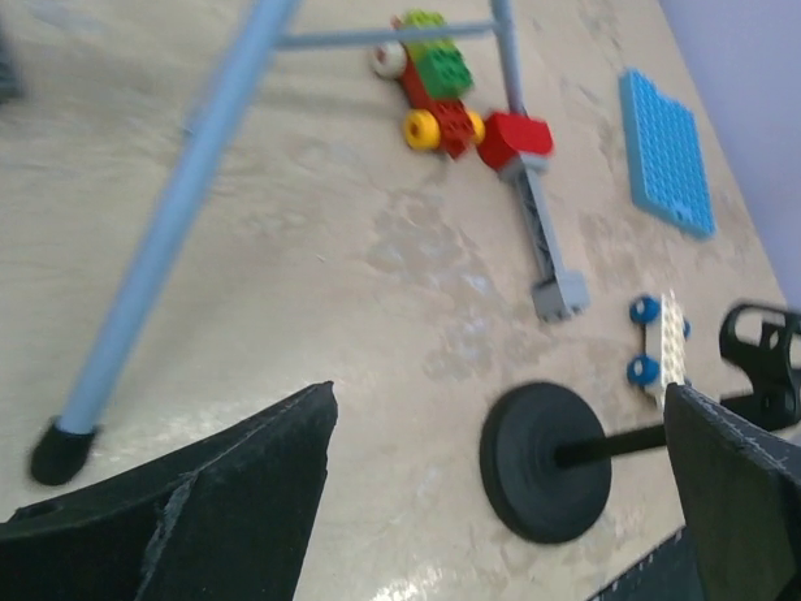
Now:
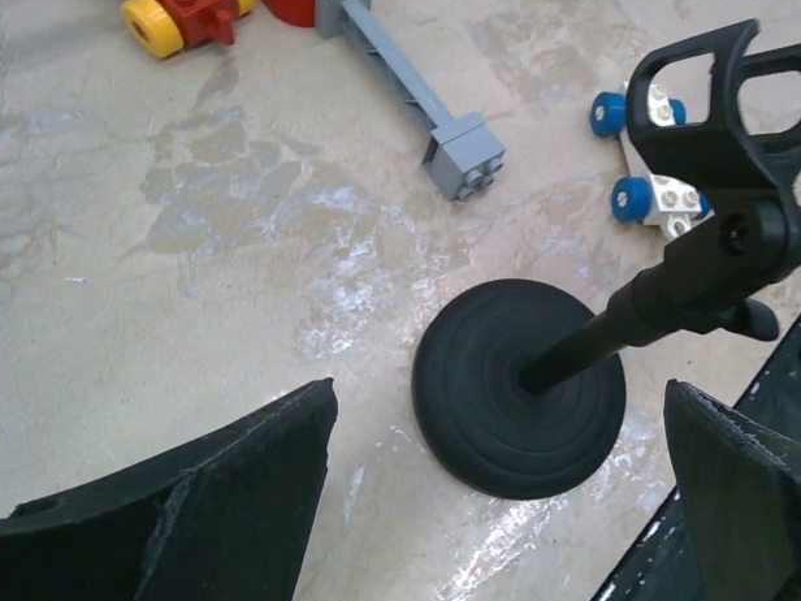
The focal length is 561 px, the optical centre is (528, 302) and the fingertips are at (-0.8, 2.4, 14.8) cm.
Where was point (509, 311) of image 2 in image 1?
[558, 406]
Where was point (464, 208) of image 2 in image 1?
[545, 327]
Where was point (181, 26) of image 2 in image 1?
[439, 139]
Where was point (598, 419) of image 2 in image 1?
[588, 503]
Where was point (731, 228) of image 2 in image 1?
[766, 397]
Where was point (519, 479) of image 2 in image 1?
[527, 522]
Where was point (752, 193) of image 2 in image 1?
[780, 387]
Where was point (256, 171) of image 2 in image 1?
[439, 242]
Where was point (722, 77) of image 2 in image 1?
[787, 330]
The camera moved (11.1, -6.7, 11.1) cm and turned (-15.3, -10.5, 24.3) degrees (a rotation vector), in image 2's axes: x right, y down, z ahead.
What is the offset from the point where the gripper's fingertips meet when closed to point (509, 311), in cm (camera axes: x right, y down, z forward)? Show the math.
Match in image 1: (558, 406)
Lens distortion: small
With the camera's turn undone = (558, 406) rotated by (15.3, 10.5, -24.3) degrees = (670, 216)
Shift in x = 670 - 509 = 161 px
Pixels from centre = 670 - 528 = 142 px
Depth = (focal length × move right - pixels from centre × move ahead) / shift = (561 × 11.1 - 142 × 11.1) / 161 = (6227.1 - 1576.2) / 161 = 4650.9 / 161 = 28.9 cm
Right of the camera = (x - centre x) × depth / focal length = (509 - 528) × 28.9 / 561 = -1.0 cm
Down from the camera = (y - centre y) × depth / focal length = (311 - 302) × 28.9 / 561 = 0.5 cm
Offset = (right, down, depth) - fingertips = (-1.0, 0.5, 28.9) - (-0.8, 2.4, 14.8) = (-0.2, -1.9, 14.1) cm
Would the fingertips close on that exact spot? no
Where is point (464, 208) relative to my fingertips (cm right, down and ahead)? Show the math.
Match in image 1: (545, 327)
Lens distortion: small
With the camera's turn undone = (545, 327) rotated by (15.3, 10.5, -24.3) degrees = (626, 146)
Shift in x = 626 - 464 = 162 px
Pixels from centre = 626 - 528 = 98 px
Depth = (focal length × move right - pixels from centre × move ahead) / shift = (561 × 11.1 - 98 × 11.1) / 162 = (6227.1 - 1087.8) / 162 = 5139.3 / 162 = 31.7 cm
Right of the camera = (x - centre x) × depth / focal length = (464 - 528) × 31.7 / 561 = -3.6 cm
Down from the camera = (y - centre y) × depth / focal length = (208 - 302) × 31.7 / 561 = -5.3 cm
Offset = (right, down, depth) - fingertips = (-3.6, -5.3, 31.7) - (-0.8, 2.4, 14.8) = (-2.8, -7.7, 16.9) cm
Would the fingertips close on that exact spot? no
